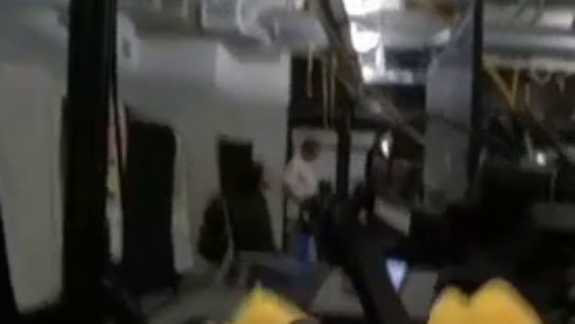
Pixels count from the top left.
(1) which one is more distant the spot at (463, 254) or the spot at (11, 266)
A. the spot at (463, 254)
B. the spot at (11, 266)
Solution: B
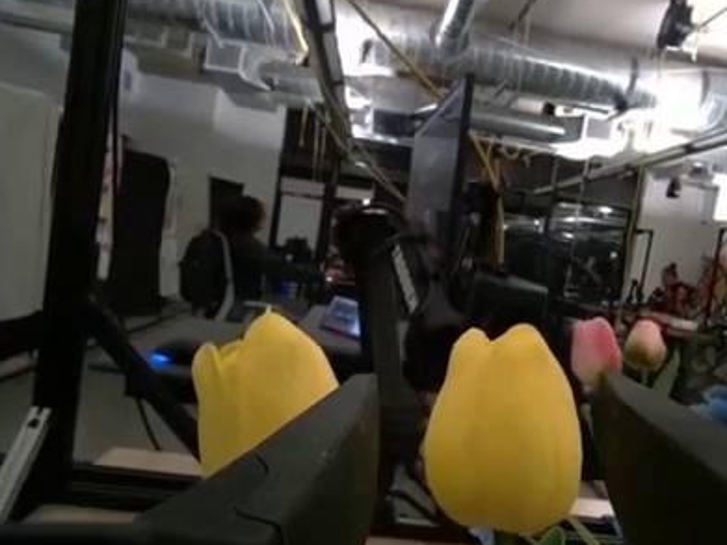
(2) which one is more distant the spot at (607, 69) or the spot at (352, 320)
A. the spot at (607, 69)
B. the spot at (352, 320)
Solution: A
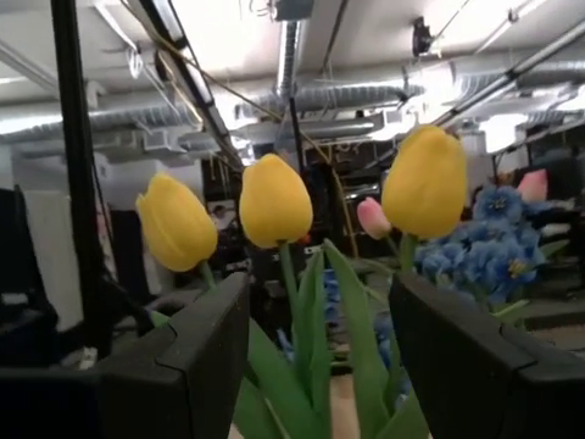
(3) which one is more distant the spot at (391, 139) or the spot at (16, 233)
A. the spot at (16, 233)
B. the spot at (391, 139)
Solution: B
